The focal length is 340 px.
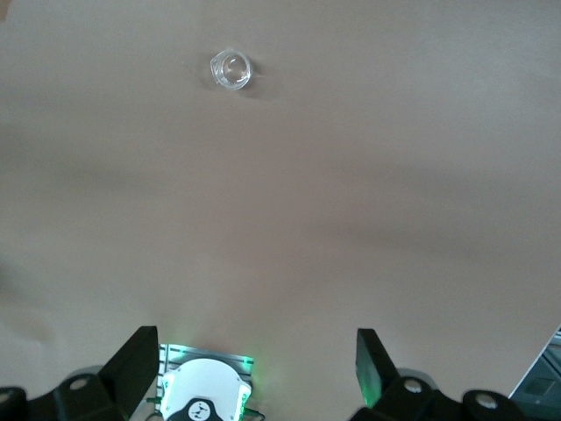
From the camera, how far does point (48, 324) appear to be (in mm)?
679

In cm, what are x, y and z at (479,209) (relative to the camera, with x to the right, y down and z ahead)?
(33.2, -0.5, 57.0)

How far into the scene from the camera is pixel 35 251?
2.004ft

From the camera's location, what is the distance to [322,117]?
51.2 cm

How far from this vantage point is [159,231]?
591 mm

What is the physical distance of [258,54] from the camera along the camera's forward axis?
1.567 ft

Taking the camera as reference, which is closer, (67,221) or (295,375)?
(67,221)

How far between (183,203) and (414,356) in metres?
0.559

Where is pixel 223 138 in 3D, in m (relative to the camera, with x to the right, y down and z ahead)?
(-0.091, -0.115, 0.526)

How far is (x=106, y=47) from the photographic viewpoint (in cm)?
47.5

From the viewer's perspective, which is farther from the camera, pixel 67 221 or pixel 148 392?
pixel 148 392

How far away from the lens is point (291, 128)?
20.42 inches

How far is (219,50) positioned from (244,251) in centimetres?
32.6

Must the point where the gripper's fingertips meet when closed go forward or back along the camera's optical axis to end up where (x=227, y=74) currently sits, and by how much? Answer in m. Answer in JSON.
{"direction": "forward", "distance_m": 0.324}

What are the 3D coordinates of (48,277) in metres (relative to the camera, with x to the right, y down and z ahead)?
(-0.441, 0.123, 0.633)

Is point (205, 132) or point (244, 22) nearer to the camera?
point (244, 22)

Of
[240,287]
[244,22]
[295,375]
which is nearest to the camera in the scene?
[244,22]

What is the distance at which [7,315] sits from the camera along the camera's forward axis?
26.38 inches

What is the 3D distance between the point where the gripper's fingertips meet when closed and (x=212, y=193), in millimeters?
422

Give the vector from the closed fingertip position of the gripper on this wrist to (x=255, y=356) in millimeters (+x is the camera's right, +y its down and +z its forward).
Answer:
(-46, 243, 545)

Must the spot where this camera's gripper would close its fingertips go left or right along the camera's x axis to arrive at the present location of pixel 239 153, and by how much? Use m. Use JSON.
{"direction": "left", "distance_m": 0.057}

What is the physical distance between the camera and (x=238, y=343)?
0.694m

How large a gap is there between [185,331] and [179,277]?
0.433ft

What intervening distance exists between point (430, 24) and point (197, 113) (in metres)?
0.352

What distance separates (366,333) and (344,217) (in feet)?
1.453

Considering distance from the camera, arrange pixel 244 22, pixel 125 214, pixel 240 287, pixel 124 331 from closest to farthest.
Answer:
pixel 244 22 < pixel 125 214 < pixel 240 287 < pixel 124 331

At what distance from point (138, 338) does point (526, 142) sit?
0.608 m
